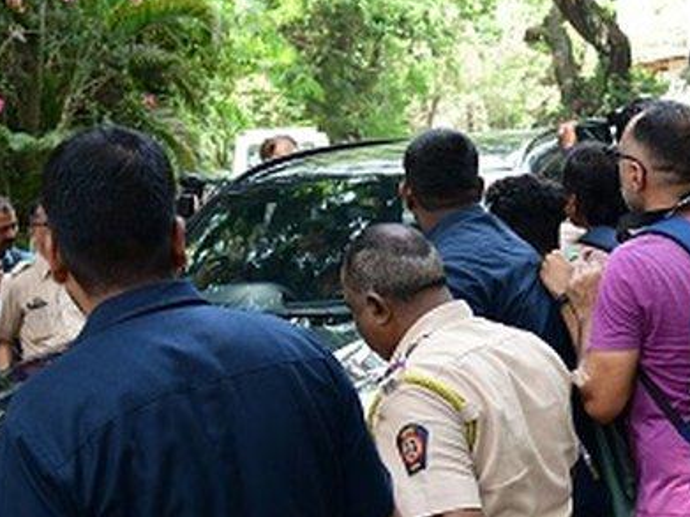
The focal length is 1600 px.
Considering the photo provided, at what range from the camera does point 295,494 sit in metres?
2.39

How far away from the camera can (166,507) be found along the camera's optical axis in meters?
2.26

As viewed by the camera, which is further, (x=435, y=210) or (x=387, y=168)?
(x=387, y=168)

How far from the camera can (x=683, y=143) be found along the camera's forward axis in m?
3.95

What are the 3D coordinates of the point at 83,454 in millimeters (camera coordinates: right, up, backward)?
(-365, -274, -2222)

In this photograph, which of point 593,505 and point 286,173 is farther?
point 286,173

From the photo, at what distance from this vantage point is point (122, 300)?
7.81ft

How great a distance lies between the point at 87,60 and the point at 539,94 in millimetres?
23815

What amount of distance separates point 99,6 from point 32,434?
41.6 feet

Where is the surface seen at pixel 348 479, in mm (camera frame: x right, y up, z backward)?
(5, -350, -2533)

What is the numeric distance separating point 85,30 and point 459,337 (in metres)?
11.5

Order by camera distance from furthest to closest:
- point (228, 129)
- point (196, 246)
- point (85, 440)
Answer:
point (228, 129) → point (196, 246) → point (85, 440)

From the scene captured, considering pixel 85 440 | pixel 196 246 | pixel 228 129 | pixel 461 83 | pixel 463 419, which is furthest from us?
pixel 461 83

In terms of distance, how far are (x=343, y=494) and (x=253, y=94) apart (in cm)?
2476

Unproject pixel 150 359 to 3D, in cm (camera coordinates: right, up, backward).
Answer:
(-28, -15, -230)

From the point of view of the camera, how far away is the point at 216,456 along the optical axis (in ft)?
7.55

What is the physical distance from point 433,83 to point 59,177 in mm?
32562

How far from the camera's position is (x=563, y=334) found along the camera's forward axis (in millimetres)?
4551

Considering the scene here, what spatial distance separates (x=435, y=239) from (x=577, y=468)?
0.72 meters

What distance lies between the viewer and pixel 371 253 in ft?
11.3

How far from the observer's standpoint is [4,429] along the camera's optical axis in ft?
7.50

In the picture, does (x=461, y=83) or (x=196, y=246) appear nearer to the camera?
(x=196, y=246)

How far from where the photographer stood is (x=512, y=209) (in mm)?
4818
